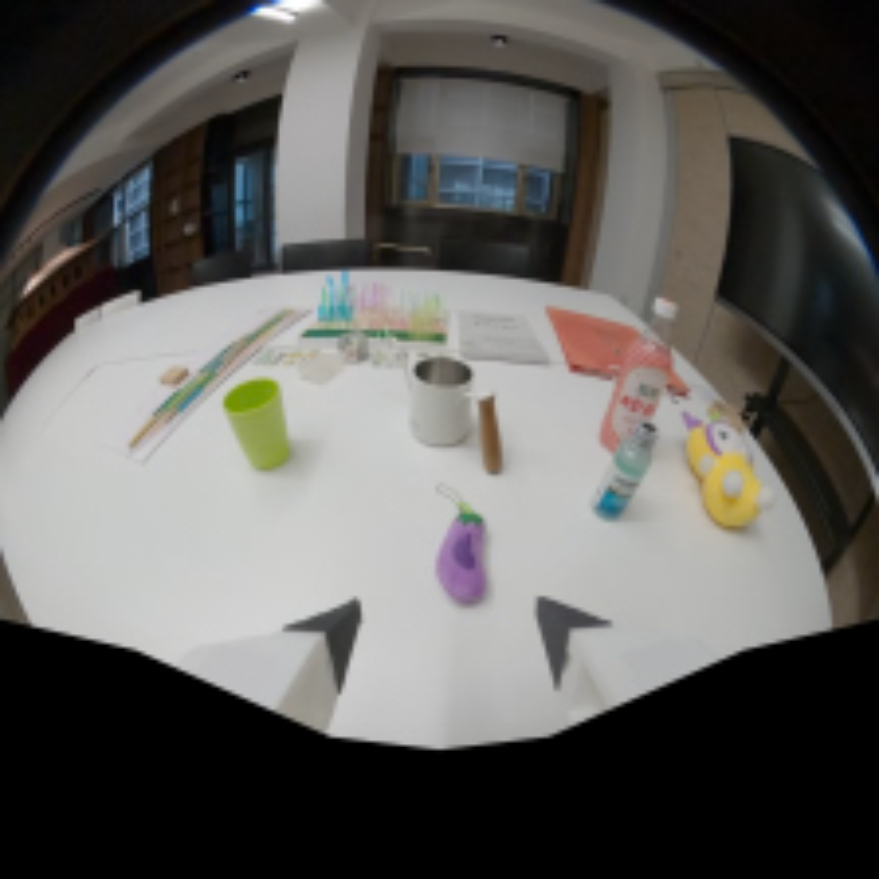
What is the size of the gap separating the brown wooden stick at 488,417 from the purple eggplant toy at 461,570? 85 millimetres
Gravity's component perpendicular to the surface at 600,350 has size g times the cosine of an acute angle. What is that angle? 0 degrees
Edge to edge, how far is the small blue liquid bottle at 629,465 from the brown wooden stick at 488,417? 110 millimetres
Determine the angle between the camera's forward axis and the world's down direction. 50 degrees
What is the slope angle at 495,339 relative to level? 1 degree
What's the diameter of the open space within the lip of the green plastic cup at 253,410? 67 millimetres
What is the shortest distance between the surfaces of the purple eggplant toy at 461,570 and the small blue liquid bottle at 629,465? 133 millimetres
